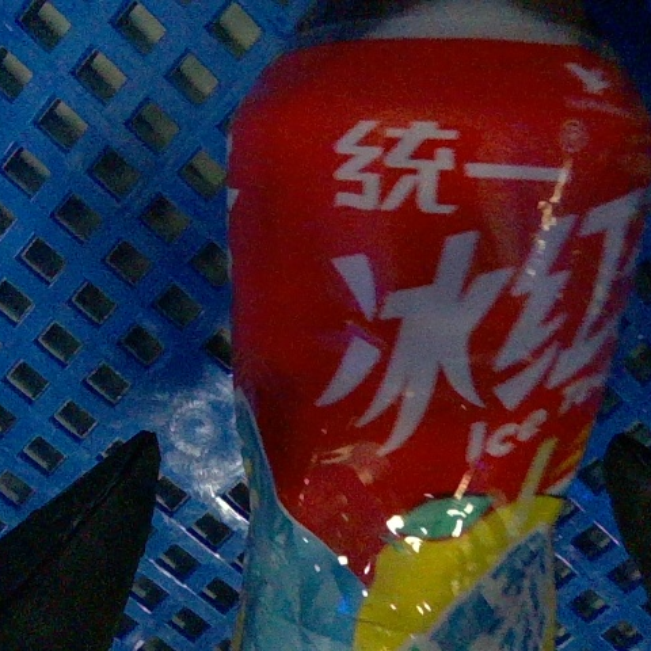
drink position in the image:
(442, 270)
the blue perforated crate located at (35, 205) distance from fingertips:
3.5 in.
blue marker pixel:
Not found.
